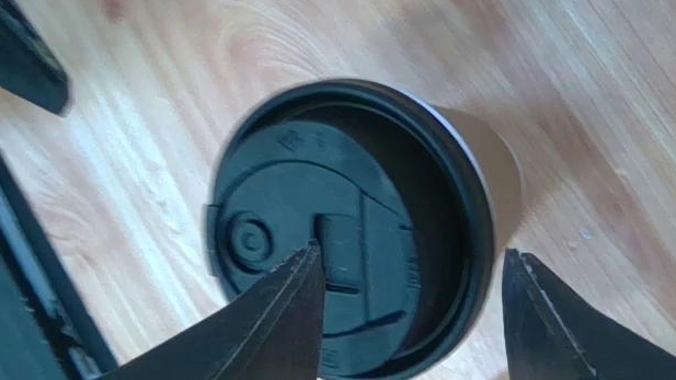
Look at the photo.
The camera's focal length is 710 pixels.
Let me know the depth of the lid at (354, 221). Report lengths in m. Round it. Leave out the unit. 0.18
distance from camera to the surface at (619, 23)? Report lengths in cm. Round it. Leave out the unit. 25
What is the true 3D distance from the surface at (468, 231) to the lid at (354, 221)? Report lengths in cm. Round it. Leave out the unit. 3
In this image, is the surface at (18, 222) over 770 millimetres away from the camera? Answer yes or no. no
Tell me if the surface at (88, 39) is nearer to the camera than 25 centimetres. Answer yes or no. no
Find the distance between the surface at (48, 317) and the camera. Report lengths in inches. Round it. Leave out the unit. 17
